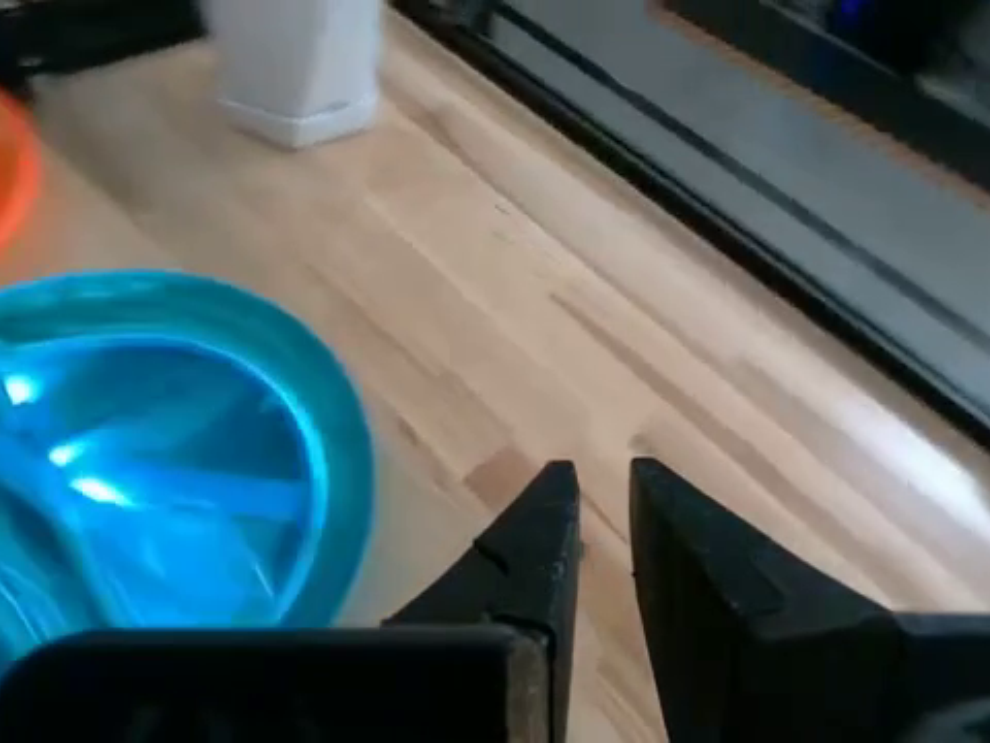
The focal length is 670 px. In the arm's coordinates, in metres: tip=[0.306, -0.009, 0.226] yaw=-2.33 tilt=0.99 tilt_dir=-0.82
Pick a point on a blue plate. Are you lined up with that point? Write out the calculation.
Blue plate: pixel (95, 496)
Going straight down, the gripper lands at: (515, 725)
Gap right in the image ≈ -0.129 m
Gap up in the image ≈ 0.033 m
Image right, in the arm's axes = (cos(yaw), sin(yaw)) = (cos(-2.33), sin(-2.33)) = (-0.688, -0.725)
Image up, in the arm's axes = (-sin(yaw), cos(yaw)) = (0.725, -0.688)
Move = gap right × image right + gap up × image up = -0.129 × (-0.688, -0.725) + 0.033 × (0.725, -0.688) = (0.113, 0.071) m
New position = tip + move = (0.306, -0.009) + (0.113, 0.071) = (0.419, 0.062) m
Length of the move = √(0.113² + 0.071²) = 0.133 m
Lined up (within 0.02 m)? 0.133 ≥ 0.02, so no
